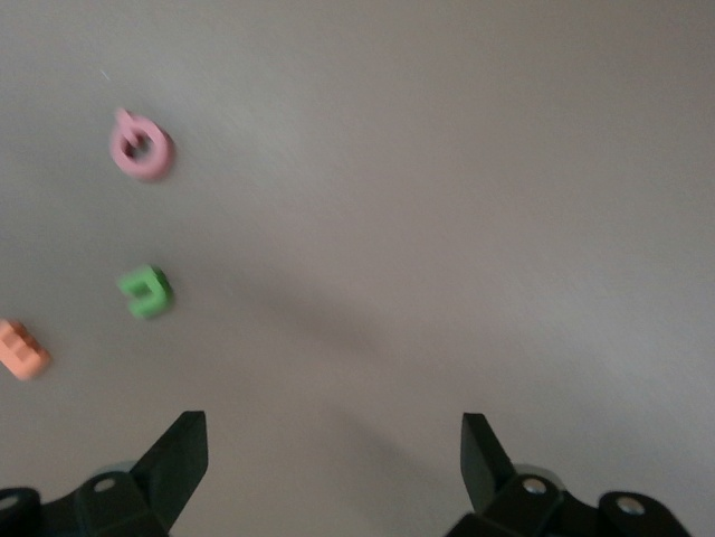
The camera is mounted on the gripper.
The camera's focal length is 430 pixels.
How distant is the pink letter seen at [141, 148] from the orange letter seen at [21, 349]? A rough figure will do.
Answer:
approx. 14 cm
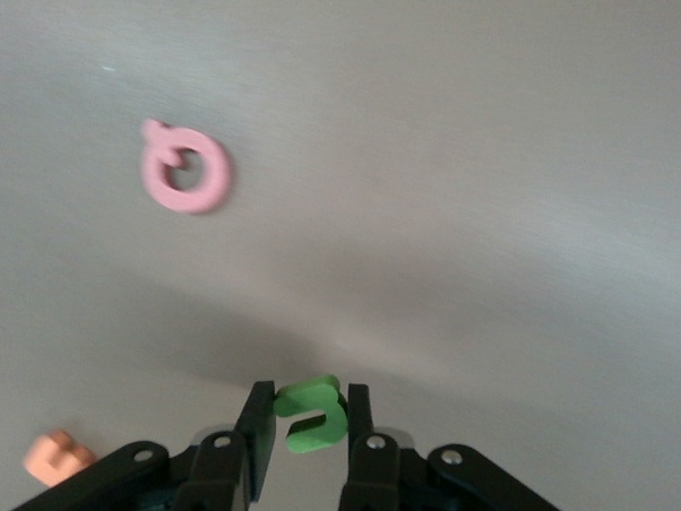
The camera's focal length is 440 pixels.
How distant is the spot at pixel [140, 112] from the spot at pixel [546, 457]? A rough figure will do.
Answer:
approx. 23 cm
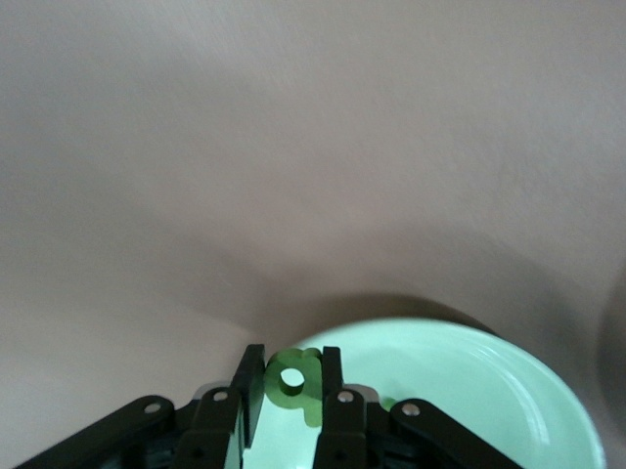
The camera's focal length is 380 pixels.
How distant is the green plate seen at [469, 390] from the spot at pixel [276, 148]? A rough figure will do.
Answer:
approx. 16 cm
